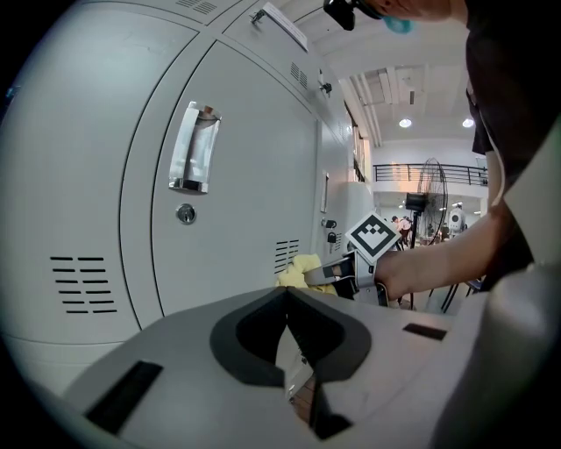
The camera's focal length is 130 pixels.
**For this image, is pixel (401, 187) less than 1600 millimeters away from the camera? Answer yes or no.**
No.

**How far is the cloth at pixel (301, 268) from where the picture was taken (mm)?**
Approx. 248 millimeters.

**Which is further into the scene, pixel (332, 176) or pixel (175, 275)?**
Pixel (332, 176).

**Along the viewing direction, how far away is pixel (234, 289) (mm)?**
Approx. 173 millimeters.

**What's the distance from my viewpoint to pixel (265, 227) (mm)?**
Approx. 208 millimeters.

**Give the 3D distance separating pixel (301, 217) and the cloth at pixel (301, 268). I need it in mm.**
Approx. 108 millimeters.

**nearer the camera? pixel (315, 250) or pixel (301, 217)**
Pixel (301, 217).

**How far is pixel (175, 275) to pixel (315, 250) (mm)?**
Approx. 287 millimeters.

